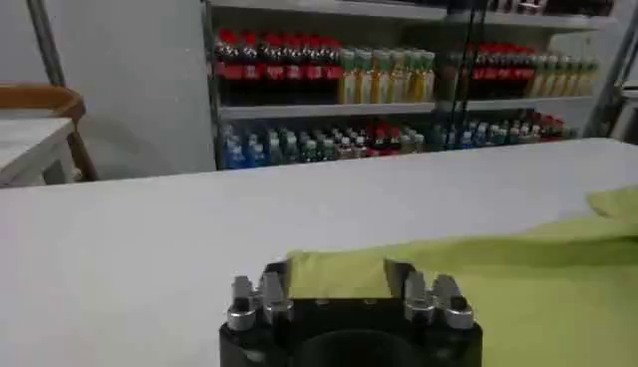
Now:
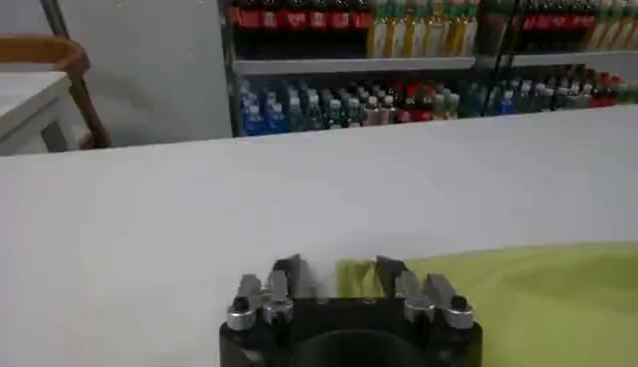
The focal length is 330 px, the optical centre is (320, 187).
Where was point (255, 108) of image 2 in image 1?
[238, 148]
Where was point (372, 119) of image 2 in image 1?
[345, 157]
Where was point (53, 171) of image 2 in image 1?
[71, 197]
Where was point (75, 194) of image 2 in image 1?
[91, 214]
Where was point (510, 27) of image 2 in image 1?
[461, 78]
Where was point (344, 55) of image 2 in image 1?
[318, 102]
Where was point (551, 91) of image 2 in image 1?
[505, 131]
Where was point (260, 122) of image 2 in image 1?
[242, 161]
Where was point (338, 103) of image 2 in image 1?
[314, 143]
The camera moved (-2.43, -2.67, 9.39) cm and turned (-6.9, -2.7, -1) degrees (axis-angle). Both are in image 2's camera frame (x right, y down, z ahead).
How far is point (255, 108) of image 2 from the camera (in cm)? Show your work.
In image 1: (238, 148)
Lens distortion: small
With the camera's turn undone = (238, 148) rotated by (6.9, 2.7, 1) degrees = (254, 106)
Parallax in y = 106 - 108 = -2 px, too small to triangulate
Depth by eye: about 114.7 cm
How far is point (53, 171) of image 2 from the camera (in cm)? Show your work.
In image 1: (71, 197)
Lens distortion: small
With the camera's turn undone = (71, 197) rotated by (6.9, 2.7, 1) degrees = (94, 153)
Parallax in x = 94 - 53 = 41 px
Pixels from centre = 94 - 320 = -226 px
Depth = (focal length * move right - pixels from centre * move ahead) / parallax = (330 * (-2.43) - (-226) * 9.39) / 41 = (-801.9 - (-2122.14)) / 41 = 1320.24 / 41 = 32.2 cm
